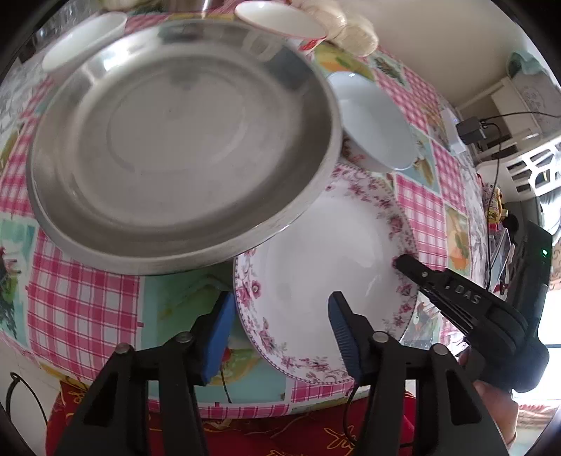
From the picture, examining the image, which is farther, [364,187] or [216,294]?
[364,187]

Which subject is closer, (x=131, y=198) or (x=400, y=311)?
(x=131, y=198)

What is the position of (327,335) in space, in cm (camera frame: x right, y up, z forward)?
(4.1, -8.0, 16.8)

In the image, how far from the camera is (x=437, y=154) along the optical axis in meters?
0.29

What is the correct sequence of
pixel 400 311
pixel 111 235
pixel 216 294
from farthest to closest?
pixel 400 311 → pixel 216 294 → pixel 111 235

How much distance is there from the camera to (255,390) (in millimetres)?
142

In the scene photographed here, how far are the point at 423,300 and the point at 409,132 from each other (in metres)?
0.21

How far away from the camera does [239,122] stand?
144 millimetres

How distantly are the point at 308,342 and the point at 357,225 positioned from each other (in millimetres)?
113

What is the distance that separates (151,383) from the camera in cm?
11.8

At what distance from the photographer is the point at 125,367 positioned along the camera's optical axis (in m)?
0.05

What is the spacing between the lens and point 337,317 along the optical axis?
98mm

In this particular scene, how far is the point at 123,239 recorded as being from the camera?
9.6 centimetres

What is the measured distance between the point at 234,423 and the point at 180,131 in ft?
0.78

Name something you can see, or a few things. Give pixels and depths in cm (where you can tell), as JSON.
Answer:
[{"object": "strawberry-patterned cup", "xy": [280, 19]}, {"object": "red emblem", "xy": [308, 44]}, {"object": "white bowl", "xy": [83, 40]}, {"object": "floral-rimmed white plate", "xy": [325, 274], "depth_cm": 17.6}, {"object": "steel dish", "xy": [182, 154], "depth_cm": 12.7}]

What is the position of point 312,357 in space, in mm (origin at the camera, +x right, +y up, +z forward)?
(27, -93, 154)

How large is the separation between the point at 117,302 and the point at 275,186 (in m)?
0.14

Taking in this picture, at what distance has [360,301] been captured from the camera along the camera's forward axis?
7.27 inches
